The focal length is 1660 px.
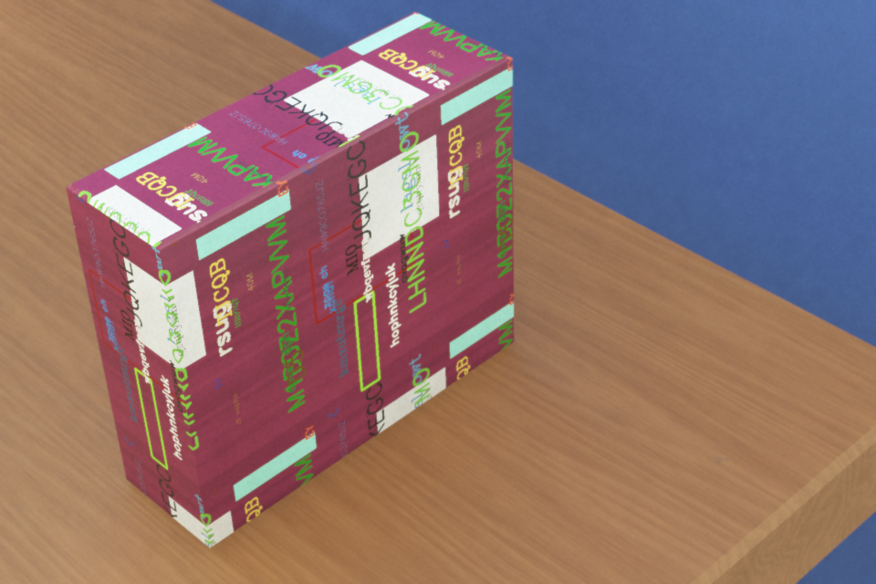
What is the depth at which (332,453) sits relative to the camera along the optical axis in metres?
0.352

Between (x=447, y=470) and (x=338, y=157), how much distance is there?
7.7 cm

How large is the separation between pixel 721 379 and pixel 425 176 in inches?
3.45

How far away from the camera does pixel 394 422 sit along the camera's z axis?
36.3 cm

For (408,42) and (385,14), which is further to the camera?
(385,14)

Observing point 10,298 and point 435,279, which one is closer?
point 435,279

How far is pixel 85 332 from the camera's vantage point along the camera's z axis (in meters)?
0.393

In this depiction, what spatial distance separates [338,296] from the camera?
12.99 inches

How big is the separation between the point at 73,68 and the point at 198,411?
20.6 cm

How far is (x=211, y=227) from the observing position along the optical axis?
29.6cm

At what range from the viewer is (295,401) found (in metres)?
0.335

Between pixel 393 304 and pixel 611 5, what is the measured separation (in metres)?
0.168

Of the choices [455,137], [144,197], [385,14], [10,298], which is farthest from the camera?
[385,14]

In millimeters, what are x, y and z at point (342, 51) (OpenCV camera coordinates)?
(-20, -49, 340)

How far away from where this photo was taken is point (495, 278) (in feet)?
1.204

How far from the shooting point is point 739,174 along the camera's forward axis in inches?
18.51

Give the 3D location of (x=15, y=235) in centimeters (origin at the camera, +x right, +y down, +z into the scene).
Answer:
(-10.8, -1.4, 42.5)

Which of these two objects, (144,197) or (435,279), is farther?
(435,279)

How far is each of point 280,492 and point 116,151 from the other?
14.7 centimetres

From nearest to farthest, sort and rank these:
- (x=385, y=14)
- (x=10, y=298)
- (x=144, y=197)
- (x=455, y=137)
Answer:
(x=144, y=197) < (x=455, y=137) < (x=10, y=298) < (x=385, y=14)

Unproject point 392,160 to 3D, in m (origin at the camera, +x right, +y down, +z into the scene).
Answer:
(-0.009, -0.026, 0.324)

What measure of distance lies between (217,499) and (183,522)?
1.3 cm

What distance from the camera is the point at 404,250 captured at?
1.113 feet
